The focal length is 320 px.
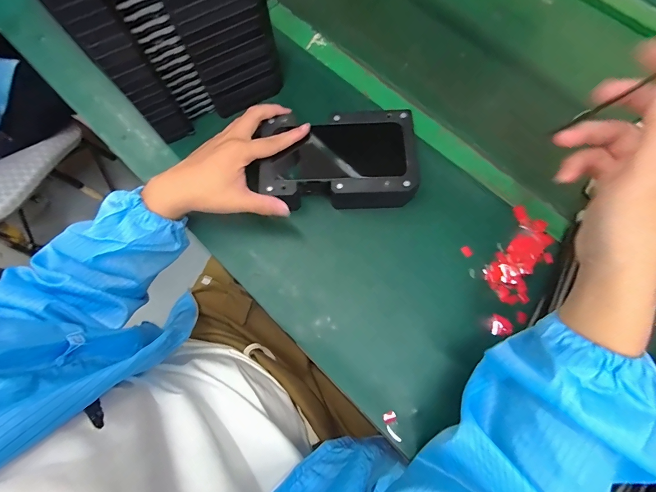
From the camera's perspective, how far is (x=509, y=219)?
40.6 cm

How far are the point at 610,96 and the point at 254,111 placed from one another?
12.87 inches

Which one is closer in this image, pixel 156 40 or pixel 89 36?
pixel 89 36

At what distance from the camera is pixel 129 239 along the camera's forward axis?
1.088 feet

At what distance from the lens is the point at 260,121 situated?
390 millimetres

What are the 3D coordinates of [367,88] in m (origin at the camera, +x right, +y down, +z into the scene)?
(0.057, -0.228, 0.466)

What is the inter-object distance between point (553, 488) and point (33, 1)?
0.96 metres

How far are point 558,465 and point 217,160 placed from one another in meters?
0.40

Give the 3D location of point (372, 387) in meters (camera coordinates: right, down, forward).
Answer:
(0.050, 0.158, 0.361)

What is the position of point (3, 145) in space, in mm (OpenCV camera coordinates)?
(-744, -231, 741)

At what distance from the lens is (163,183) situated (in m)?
0.36

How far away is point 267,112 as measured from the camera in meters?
0.39

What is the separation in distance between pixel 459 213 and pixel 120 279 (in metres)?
0.41

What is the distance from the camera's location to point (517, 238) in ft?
1.30

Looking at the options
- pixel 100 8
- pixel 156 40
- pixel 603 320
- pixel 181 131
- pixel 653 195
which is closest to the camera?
pixel 653 195

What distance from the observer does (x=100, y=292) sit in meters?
0.35

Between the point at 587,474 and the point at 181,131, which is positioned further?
the point at 181,131

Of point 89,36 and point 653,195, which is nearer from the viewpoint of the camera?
point 653,195

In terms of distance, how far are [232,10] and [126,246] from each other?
270mm

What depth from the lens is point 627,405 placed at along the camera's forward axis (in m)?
0.21

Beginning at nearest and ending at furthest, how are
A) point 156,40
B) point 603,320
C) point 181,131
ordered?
point 603,320, point 156,40, point 181,131

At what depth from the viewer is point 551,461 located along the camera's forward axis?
9.20 inches

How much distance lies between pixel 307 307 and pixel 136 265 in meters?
0.20
